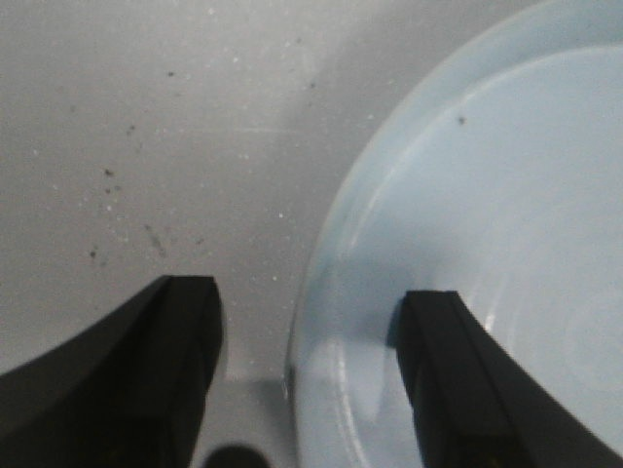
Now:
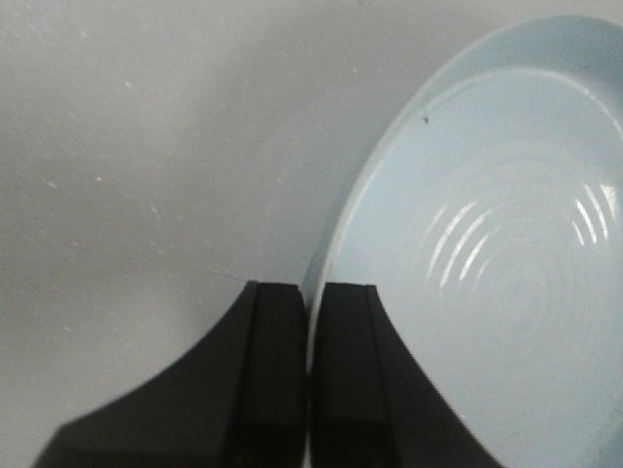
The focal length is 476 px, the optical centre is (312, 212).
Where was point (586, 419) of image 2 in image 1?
out of view
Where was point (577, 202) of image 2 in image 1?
out of view
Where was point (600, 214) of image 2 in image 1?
out of view
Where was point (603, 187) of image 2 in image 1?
out of view
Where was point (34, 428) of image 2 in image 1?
out of view
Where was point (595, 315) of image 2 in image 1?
out of view
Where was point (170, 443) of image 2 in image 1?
on the gripper
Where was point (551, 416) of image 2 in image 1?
out of view
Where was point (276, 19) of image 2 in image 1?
out of view
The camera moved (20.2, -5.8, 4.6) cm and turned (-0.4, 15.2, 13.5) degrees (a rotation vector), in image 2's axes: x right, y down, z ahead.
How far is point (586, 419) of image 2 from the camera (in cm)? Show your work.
In image 1: out of view, so can't triangulate
Estimated depth ≈ 18.8 cm
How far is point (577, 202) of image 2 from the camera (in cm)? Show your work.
In image 1: out of view, so can't triangulate
Estimated depth ≈ 17.4 cm
